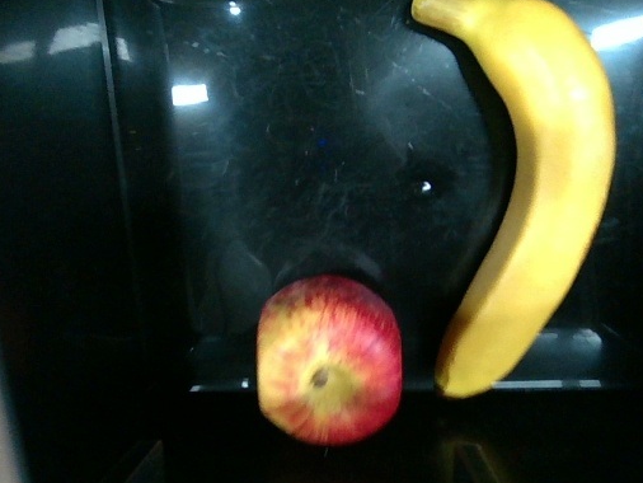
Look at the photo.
Switching this landscape shot to portrait by rotating it 90 degrees to the left, is the banana at pixel (531, 50) below or above the apple at pixel (328, 334)?
above
If the apple at pixel (328, 334) and the banana at pixel (531, 50) were swept rightward together in the camera's view, which of the banana at pixel (531, 50) or the apple at pixel (328, 334) would be at the back, liable to be bumped from behind?
the apple
